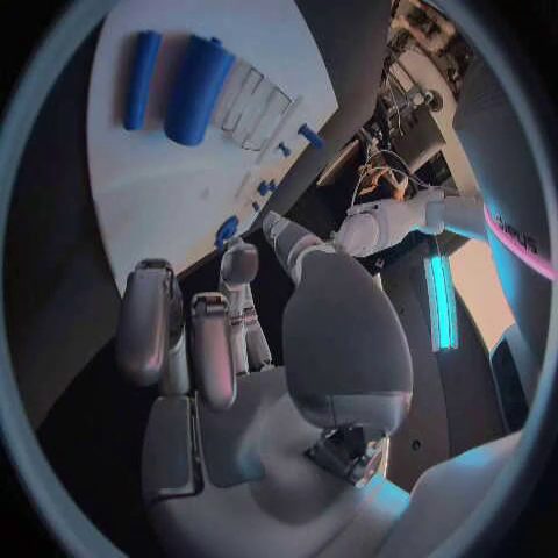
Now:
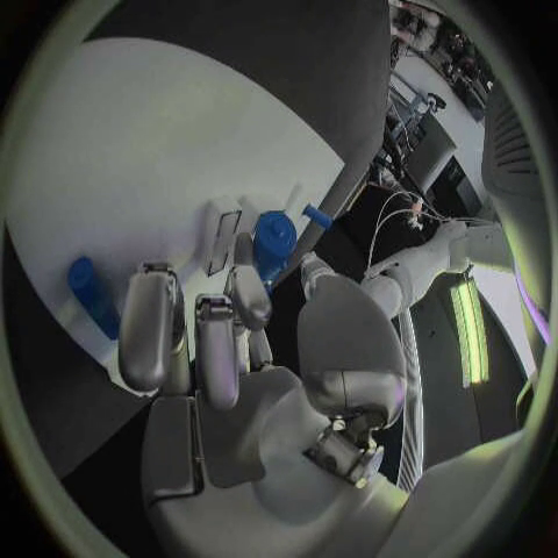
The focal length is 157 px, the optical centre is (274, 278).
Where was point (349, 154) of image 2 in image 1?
[343, 99]
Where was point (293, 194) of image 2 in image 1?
[296, 103]
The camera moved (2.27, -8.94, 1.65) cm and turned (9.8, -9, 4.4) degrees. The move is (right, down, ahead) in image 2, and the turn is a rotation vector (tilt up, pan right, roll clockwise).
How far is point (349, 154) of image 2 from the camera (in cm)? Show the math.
In image 1: (343, 99)
Lens distortion: too large to triangulate
Depth ≈ 23.4 cm
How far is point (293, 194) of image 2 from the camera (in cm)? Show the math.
In image 1: (296, 103)
Lens distortion: too large to triangulate
Depth ≈ 17.6 cm
